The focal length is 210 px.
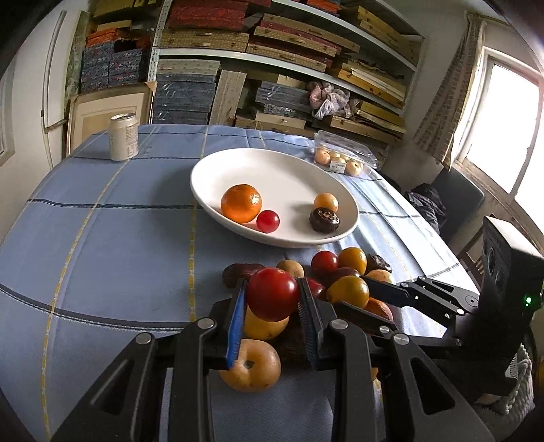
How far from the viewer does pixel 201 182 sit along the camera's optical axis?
0.274m

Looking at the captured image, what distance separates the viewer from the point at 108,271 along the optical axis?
0.162 metres

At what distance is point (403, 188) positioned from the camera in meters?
1.466

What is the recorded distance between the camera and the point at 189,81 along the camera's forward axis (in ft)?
3.142

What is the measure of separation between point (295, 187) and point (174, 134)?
359 mm

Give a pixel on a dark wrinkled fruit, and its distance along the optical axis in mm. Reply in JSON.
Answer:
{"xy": [324, 220], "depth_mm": 267}

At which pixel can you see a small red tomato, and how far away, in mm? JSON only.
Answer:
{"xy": [268, 221], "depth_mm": 238}

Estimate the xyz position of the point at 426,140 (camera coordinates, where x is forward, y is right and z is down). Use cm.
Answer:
(115.2, 115.1, -68.3)

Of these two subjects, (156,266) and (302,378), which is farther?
(156,266)

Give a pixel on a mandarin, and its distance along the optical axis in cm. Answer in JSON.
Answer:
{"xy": [241, 203], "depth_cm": 22.6}

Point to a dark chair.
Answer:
(456,201)

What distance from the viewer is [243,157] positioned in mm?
367

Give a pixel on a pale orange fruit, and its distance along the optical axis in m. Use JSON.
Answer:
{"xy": [325, 202], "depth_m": 0.298}

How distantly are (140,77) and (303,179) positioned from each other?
1.320m

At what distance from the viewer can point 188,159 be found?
0.370 meters

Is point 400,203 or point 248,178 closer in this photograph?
point 248,178

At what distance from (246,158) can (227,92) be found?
1055 millimetres

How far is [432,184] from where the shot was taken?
44.35 inches

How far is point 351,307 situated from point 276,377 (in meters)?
0.075

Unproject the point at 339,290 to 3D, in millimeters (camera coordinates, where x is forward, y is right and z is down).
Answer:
(163, 55, 50)

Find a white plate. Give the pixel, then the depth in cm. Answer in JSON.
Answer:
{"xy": [204, 177], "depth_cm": 28.8}

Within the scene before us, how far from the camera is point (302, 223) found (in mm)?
285

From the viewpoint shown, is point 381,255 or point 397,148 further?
point 397,148
